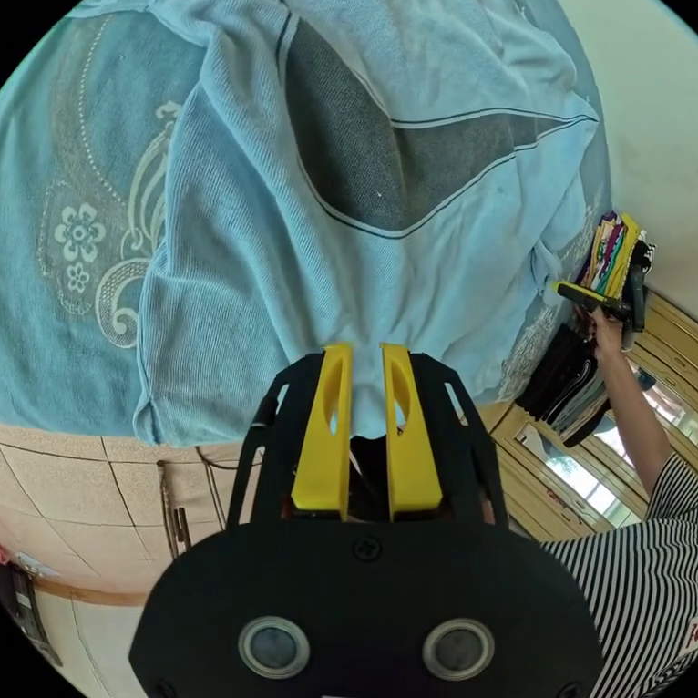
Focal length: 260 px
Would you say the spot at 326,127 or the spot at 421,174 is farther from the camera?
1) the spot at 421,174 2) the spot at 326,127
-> 1)
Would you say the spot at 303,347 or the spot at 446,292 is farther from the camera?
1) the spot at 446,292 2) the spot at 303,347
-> 1)
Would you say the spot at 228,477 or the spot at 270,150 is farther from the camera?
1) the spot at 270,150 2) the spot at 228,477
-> 2)
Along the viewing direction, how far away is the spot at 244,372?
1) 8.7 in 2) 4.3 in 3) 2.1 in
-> 1)
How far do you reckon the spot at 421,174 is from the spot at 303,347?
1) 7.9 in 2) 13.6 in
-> 1)
